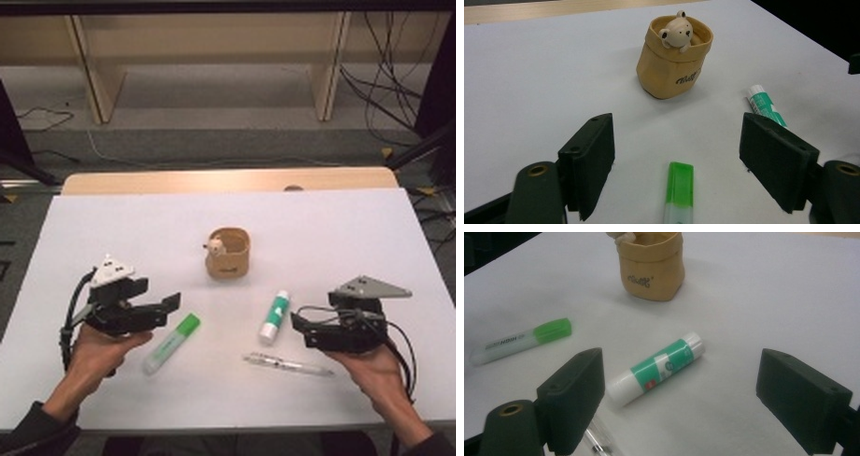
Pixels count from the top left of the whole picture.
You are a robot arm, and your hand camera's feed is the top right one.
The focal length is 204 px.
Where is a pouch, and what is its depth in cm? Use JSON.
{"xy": [674, 59], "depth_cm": 21.6}
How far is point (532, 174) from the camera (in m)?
0.063
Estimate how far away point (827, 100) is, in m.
0.331
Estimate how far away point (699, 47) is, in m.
0.219
